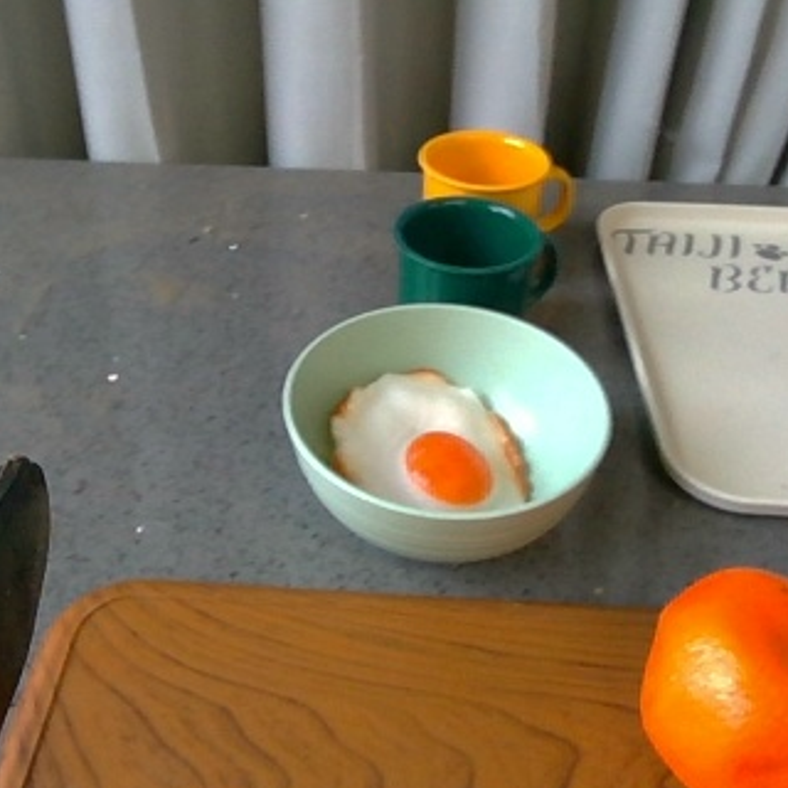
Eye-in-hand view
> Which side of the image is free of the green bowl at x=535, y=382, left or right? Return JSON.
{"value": "left"}
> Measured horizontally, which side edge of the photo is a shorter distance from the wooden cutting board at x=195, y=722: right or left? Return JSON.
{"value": "left"}
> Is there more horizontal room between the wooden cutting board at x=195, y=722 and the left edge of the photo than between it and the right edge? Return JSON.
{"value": "no"}
